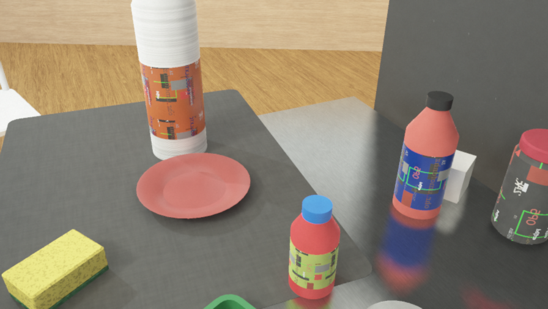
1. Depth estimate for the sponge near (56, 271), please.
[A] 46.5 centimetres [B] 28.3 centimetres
A
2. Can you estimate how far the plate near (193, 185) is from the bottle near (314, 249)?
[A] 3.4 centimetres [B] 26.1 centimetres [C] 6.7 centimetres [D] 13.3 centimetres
B
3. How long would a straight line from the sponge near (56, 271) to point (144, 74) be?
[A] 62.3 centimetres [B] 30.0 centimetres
B
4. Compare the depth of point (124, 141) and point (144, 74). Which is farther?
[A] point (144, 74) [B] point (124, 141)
B
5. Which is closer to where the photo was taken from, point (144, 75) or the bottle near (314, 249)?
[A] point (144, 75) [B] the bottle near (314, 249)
B
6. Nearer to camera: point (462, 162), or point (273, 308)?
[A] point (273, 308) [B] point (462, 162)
A
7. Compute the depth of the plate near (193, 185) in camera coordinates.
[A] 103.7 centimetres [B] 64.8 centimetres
B
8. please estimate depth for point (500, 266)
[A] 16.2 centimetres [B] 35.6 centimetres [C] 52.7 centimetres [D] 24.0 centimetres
C
